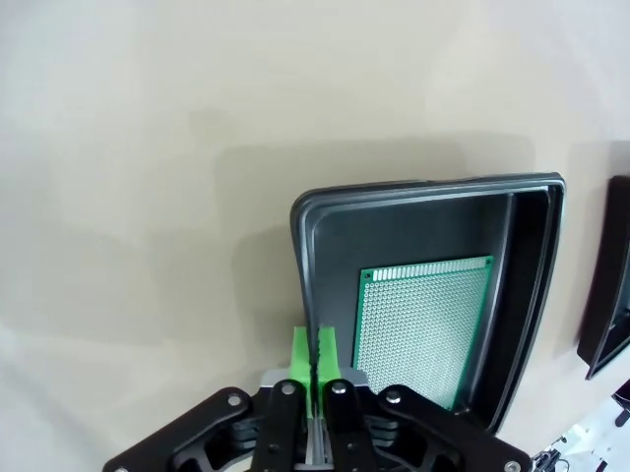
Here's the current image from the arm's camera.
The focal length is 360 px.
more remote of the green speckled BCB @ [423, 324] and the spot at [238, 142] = green speckled BCB @ [423, 324]
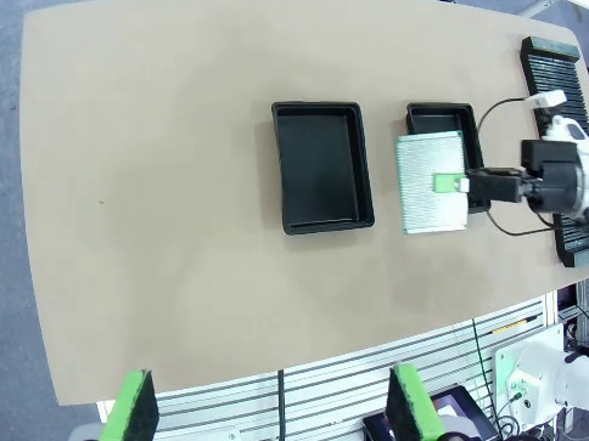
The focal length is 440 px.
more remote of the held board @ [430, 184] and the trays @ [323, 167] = trays
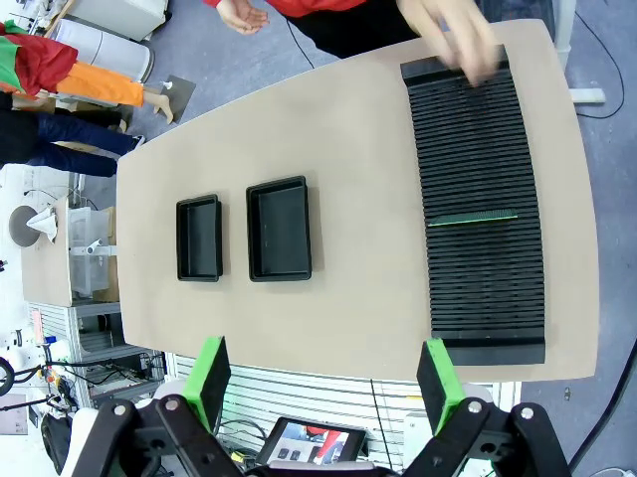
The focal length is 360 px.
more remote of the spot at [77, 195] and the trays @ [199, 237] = spot at [77, 195]
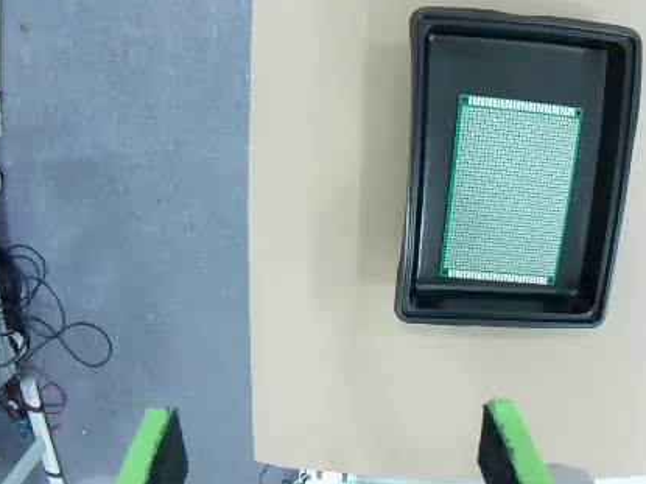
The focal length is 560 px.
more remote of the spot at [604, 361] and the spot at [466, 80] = spot at [604, 361]
